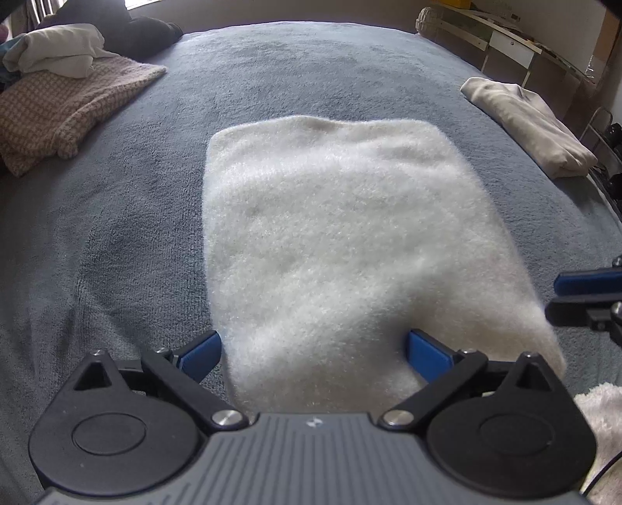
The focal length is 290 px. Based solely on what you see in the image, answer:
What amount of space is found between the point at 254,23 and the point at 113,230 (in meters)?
1.601

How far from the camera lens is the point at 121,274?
0.203 metres

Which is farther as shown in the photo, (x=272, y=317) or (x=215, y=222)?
(x=215, y=222)

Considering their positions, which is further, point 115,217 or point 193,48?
point 193,48

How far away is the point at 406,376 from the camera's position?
0.128 m

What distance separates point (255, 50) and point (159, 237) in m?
0.513

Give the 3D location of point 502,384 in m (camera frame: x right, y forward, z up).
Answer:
(0.055, 0.066, -0.035)

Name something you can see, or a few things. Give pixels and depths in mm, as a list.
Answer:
- white sweater (342, 249): 162 mm
- beige garment (533, 124): 339 mm
- grey bed (117, 233): 217 mm

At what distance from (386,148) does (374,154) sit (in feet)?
0.053

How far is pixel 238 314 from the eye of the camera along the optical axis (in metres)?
0.147

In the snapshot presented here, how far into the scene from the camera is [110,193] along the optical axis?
0.806ft

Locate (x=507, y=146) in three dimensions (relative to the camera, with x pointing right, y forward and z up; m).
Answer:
(0.301, 0.348, 0.184)

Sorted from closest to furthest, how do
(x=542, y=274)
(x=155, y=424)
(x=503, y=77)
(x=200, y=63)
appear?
1. (x=155, y=424)
2. (x=542, y=274)
3. (x=200, y=63)
4. (x=503, y=77)

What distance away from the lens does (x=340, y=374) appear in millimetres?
125

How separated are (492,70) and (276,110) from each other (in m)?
1.414

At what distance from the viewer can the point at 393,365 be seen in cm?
13.0

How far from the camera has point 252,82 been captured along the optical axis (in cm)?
38.2

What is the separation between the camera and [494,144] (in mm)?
342
